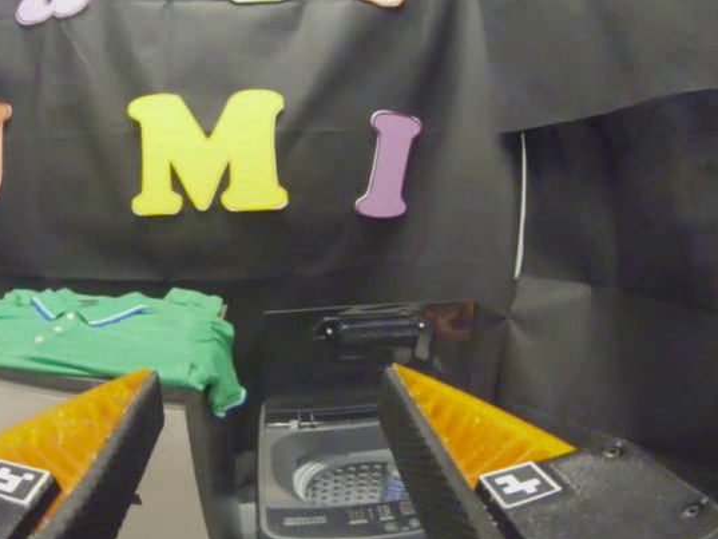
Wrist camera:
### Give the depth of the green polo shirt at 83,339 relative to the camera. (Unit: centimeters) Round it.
42 centimeters

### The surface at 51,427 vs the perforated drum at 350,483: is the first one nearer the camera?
Yes

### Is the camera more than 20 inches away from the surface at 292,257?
Yes

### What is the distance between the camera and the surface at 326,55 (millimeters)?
886 millimeters

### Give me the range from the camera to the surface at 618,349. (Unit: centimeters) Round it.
79 centimeters

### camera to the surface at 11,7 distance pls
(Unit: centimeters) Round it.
59 centimeters

